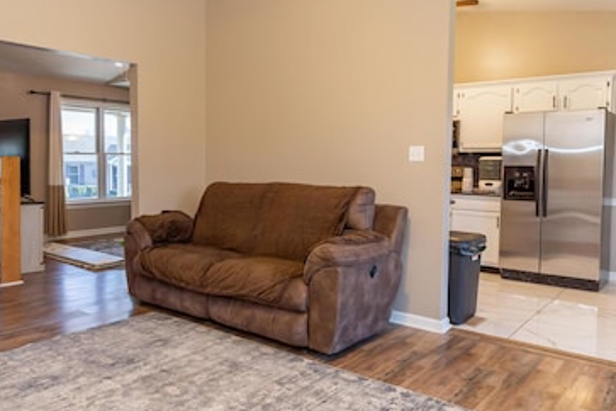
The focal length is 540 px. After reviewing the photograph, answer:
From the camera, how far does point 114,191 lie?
8958 mm

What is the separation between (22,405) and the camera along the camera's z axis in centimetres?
254

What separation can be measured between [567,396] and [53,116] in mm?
7495

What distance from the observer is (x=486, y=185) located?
633cm

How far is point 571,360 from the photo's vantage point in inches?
142

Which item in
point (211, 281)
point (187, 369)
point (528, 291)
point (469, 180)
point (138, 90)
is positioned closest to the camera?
point (187, 369)

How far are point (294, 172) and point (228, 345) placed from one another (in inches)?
67.9

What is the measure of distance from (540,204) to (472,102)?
1.38 m

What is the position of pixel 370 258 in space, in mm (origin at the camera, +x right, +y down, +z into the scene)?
(394, 344, 3566)

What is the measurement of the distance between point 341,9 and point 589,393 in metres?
3.14

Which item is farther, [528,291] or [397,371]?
[528,291]

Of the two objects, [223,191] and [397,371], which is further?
[223,191]

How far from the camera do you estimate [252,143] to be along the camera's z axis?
4.86 m

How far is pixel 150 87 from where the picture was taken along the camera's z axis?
179 inches

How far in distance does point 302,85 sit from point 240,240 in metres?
1.42

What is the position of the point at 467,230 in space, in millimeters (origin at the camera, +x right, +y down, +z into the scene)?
(1790, 273, 6374)

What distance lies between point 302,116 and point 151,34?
1.51 m

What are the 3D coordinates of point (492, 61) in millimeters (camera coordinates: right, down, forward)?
(2120, -1678, 6477)

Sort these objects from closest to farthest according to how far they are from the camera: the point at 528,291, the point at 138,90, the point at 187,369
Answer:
the point at 187,369 < the point at 138,90 < the point at 528,291

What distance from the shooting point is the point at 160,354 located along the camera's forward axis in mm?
3298

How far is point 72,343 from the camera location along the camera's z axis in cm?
342

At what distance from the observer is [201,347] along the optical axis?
344 centimetres

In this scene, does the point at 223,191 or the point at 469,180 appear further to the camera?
the point at 469,180
